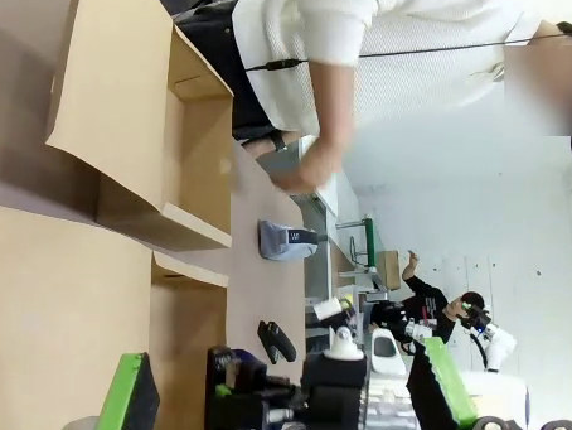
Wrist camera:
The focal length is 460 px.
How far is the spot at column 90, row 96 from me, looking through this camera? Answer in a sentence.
The spot at column 90, row 96 is at a depth of 12.3in.
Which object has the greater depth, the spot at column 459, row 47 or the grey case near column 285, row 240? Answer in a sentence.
Comparing the spot at column 459, row 47 with the grey case near column 285, row 240, the object at greater depth is the grey case near column 285, row 240.
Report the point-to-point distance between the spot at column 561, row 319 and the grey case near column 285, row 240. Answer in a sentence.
The direct distance between the spot at column 561, row 319 and the grey case near column 285, row 240 works out to 124.2in.
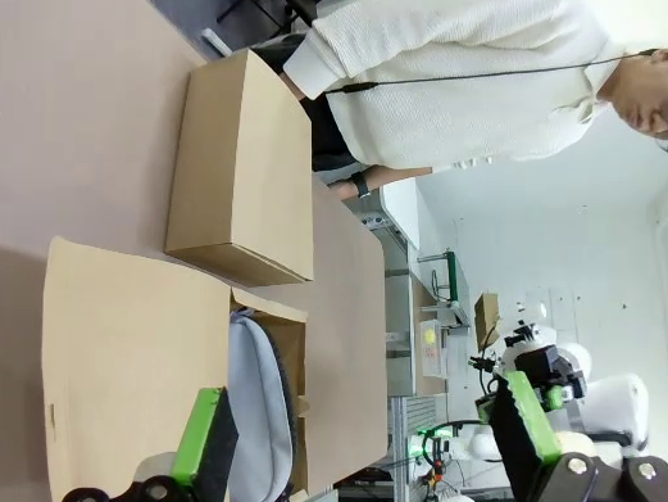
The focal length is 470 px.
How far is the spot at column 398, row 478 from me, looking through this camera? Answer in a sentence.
The spot at column 398, row 478 is at a depth of 73.1in.
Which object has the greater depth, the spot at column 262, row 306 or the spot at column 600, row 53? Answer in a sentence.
Comparing the spot at column 262, row 306 with the spot at column 600, row 53, the object at greater depth is the spot at column 600, row 53.
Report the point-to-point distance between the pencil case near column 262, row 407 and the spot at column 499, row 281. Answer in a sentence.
The direct distance between the pencil case near column 262, row 407 and the spot at column 499, row 281 works out to 138.6in.
